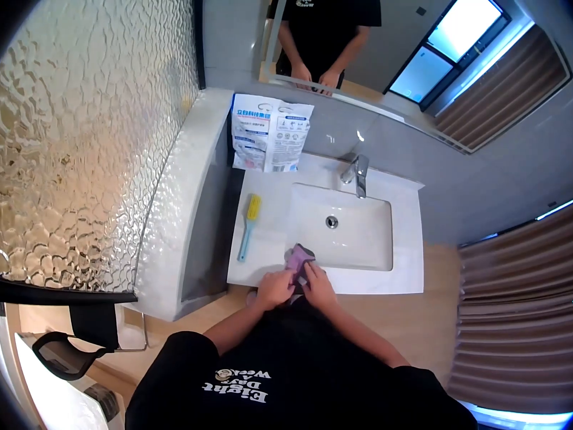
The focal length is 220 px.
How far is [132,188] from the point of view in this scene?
317 millimetres

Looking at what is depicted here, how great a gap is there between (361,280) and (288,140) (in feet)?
1.901

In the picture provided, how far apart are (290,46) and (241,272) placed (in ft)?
3.324

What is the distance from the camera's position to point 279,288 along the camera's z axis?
609mm

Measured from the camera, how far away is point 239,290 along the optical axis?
1.413 meters

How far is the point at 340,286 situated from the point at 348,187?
393 millimetres

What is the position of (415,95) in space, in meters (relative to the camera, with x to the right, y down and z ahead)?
(1.727, -1.642, 2.300)

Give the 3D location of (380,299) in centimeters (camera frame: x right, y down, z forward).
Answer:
(71.4, 65.4, 149.7)

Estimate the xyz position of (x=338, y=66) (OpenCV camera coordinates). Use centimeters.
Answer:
(24.5, -72.9, 88.5)

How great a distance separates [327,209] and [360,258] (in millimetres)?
257

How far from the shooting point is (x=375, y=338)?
0.403 meters

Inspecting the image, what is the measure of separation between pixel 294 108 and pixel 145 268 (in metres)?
0.565

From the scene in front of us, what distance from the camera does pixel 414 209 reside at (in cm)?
88.5

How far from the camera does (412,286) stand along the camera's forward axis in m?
0.762

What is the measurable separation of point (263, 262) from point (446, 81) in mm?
2882

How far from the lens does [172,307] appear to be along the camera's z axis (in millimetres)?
354

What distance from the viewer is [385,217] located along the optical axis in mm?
881

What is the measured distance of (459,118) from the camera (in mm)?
1783

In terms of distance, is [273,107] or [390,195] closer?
[273,107]
